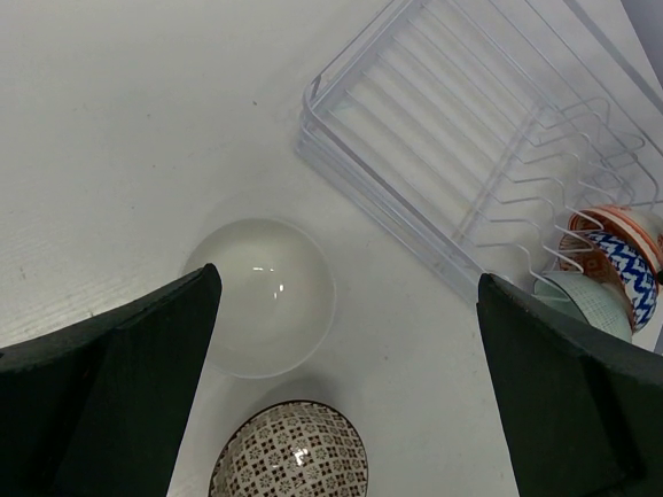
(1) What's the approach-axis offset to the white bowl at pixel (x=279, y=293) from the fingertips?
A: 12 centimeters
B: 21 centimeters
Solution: A
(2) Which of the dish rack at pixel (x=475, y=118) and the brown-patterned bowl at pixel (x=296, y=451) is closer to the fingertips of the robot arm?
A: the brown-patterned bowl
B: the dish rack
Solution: A
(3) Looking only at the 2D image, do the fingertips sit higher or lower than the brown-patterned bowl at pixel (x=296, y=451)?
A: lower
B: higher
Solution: B
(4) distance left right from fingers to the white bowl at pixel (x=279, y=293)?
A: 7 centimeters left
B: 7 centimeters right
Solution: A
